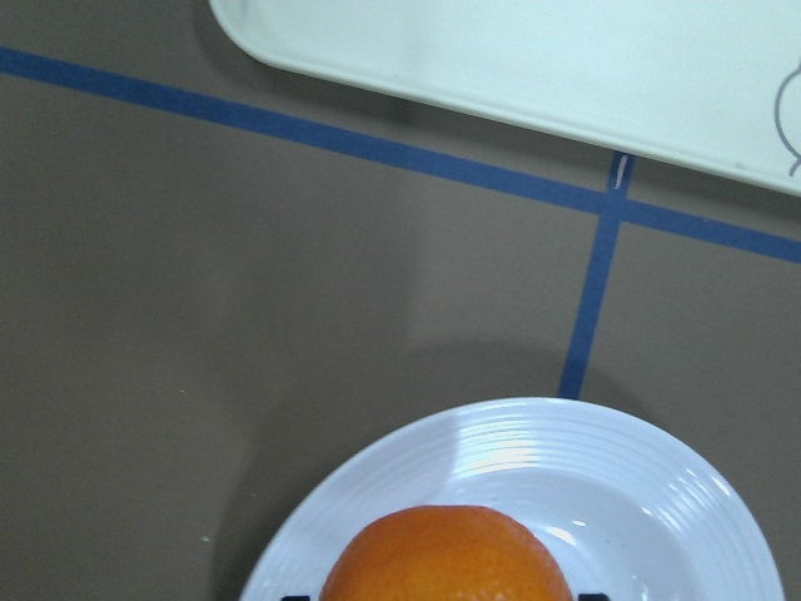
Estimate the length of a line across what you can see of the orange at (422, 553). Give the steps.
Real size ≈ 5.8 cm
Endpoints: (342, 553), (550, 553)
Apparent size = 550 − 342 = 208 px
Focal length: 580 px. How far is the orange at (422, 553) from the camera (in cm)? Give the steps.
Distance = focal length × real size ÷ apparent size = 580 × 5.8 ÷ 208 = 16.2 cm
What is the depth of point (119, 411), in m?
0.236
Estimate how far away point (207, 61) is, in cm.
23.7
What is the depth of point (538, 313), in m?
0.254
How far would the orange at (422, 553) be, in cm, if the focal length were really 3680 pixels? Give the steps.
Distance = focal length × real size ÷ apparent size = 3680 × 5.8 ÷ 208 = 102.6 cm
